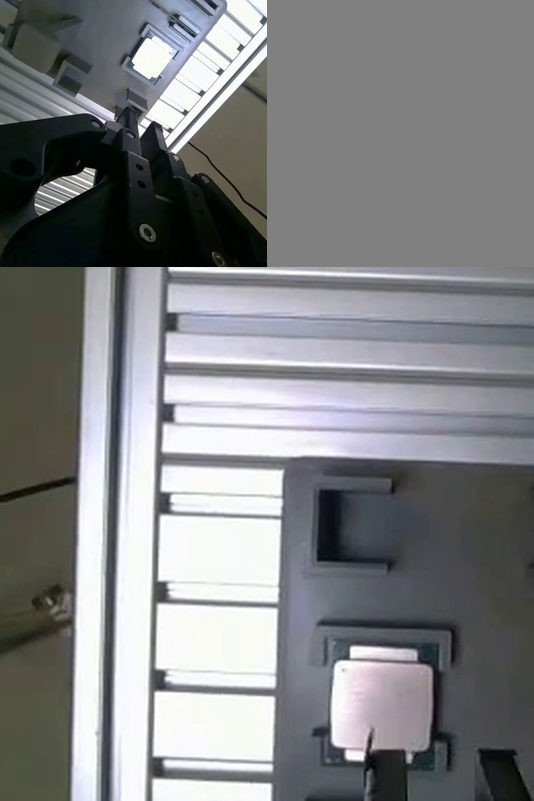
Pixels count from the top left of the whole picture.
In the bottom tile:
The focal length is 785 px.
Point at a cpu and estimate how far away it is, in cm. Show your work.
Position in the image: (380, 701)
Edges: (331, 707), (434, 707)
Apparent size = 434 − 331 = 103 px
Real size ≈ 4.3 cm
Distance from the camera = focal length × real size / apparent size = 785 × 4.3 / 103 = 32.8 cm
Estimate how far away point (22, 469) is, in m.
1.15
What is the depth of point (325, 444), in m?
0.34
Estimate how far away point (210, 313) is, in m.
0.34
